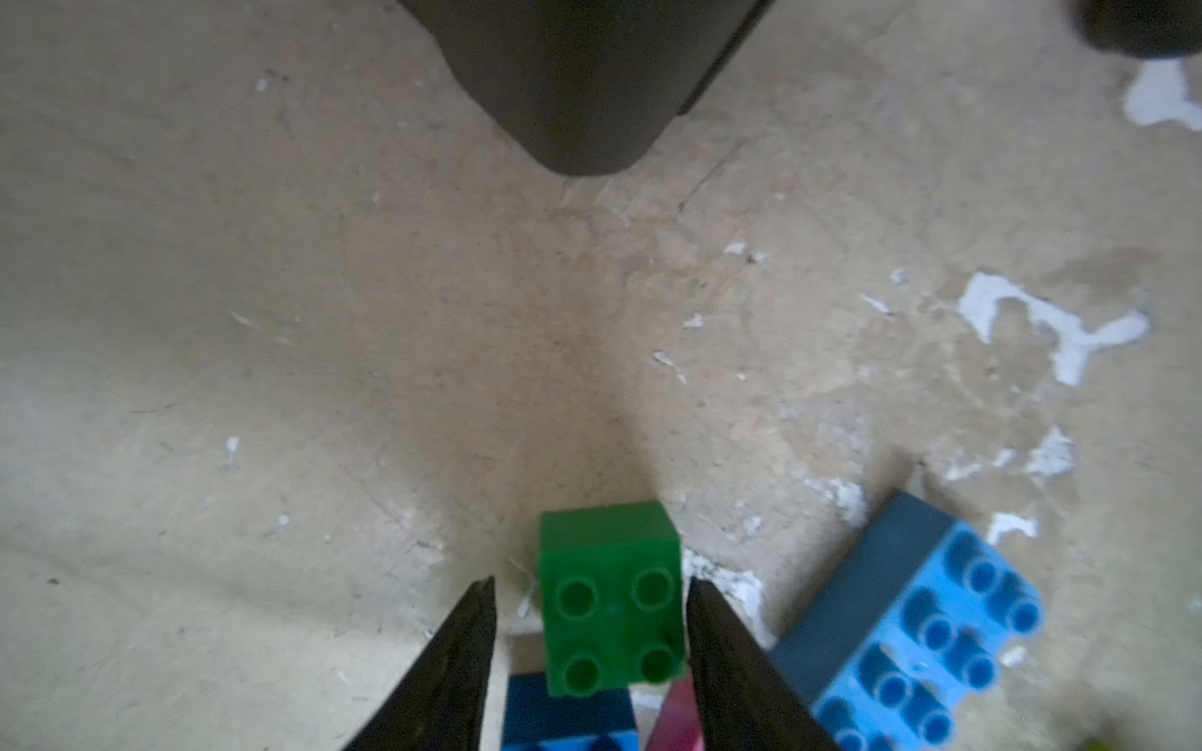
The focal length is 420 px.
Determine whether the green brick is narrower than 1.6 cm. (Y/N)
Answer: N
